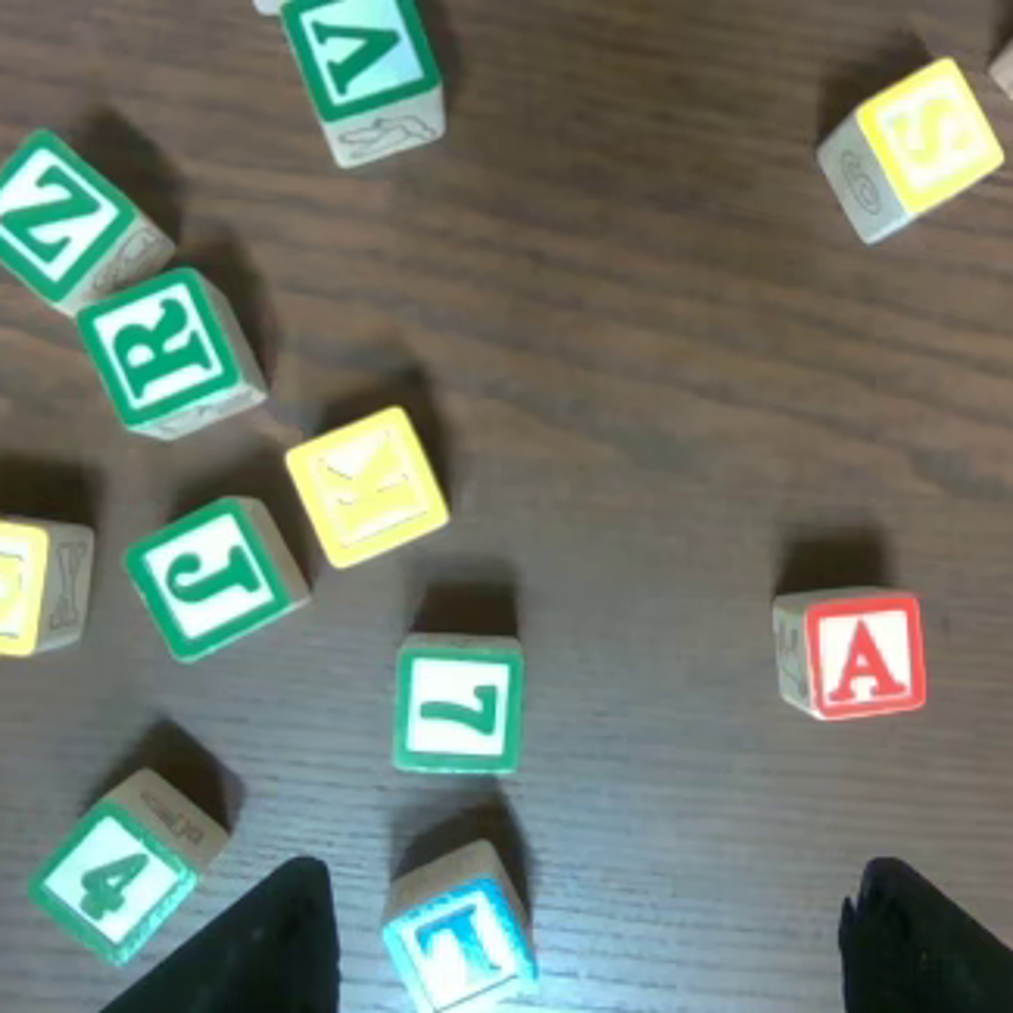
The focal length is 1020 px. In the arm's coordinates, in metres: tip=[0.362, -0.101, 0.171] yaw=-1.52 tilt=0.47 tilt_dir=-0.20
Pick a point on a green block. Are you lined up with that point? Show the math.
Green block: pixel (462, 671)
Going straight down, the gripper lands at: (501, 698)
Error right in the picture ≈ -0.010 m
Error up in the picture ≈ 0.007 m
Picture right, in the arm's axes = (cos(yaw), sin(yaw)) = (cos(-1.52), sin(-1.52)) = (0.051, -0.999)
Picture up, in the arm's axes = (-sin(yaw), cos(yaw)) = (0.999, 0.051)
Move = error right × picture right + error up × picture up = -0.010 × (0.051, -0.999) + 0.007 × (0.999, 0.051) = (0.006, 0.010) m
Goal = tip + move = (0.362, -0.101) + (0.006, 0.010) = (0.368, -0.091) m
Length of the move = √(0.006² + 0.010²) = 0.012 m
Lined up (within 0.02 m)? 0.012 < 0.02, so yes
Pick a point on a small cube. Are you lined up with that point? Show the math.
Small cube: pixel (456, 924)
Going straight down, the gripper lands at: (501, 698)
Error right in the picture ≈ -0.010 m
Error up in the picture ≈ -0.055 m
Picture right, in the arm's axes = (cos(yaw), sin(yaw)) = (cos(-1.52), sin(-1.52)) = (0.051, -0.999)
Picture up, in the arm's axes = (-sin(yaw), cos(yaw)) = (0.999, 0.051)
Move = error right × picture right + error up × picture up = -0.010 × (0.051, -0.999) + (-0.055) × (0.999, 0.051) = (-0.055, 0.007) m
Goal = tip + move = (0.362, -0.101) + (-0.055, 0.007) = (0.307, -0.094) m
Length of the move = √((-0.055)² + 0.007²) = 0.055 m
Lined up (within 0.02 m)? 0.055 ≥ 0.02, so no
